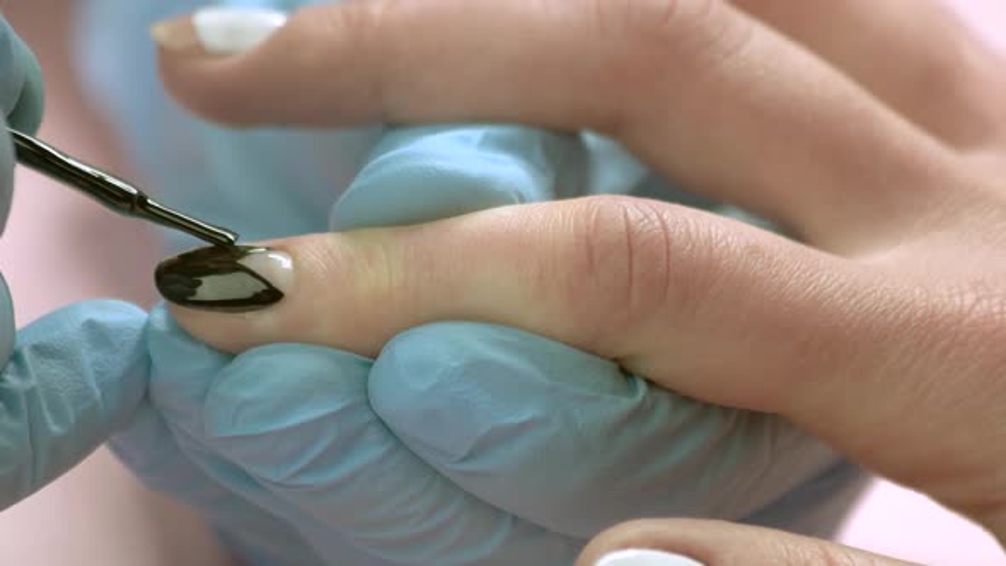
Tell me the actual length of the white painted nail at (x=219, y=29). Report lengths in centimetres. Answer: About 1.7 cm.
Report the depth value at the manicured nail at (x=225, y=278). Report lengths in centimetres. Answer: About 14.3 cm.
How far apart are the manicured nail at (x=225, y=278) and the white painted nail at (x=219, y=29) in real space, point to point? Report lengths in centimetres. Answer: About 5.5 cm.
